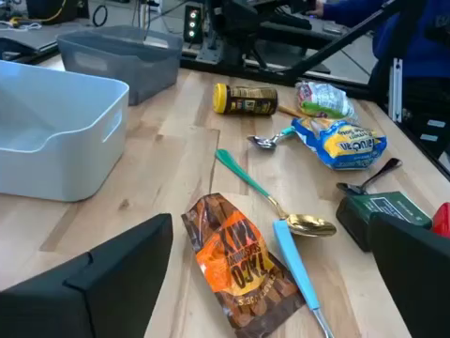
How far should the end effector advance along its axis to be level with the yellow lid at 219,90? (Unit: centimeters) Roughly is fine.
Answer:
42 centimeters.
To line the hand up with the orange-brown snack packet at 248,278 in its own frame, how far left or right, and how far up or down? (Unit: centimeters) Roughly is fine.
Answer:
Left 1 centimeter, down 11 centimeters.
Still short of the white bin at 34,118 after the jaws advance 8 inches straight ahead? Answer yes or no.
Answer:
Yes.
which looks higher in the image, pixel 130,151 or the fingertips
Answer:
Pixel 130,151 is higher in the image.
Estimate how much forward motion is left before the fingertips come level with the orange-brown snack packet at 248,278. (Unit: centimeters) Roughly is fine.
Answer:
10 centimeters.
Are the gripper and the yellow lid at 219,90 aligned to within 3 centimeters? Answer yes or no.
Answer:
No.
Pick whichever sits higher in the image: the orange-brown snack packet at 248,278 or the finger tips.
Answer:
The finger tips are higher in the image.
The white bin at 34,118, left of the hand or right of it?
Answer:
Left.
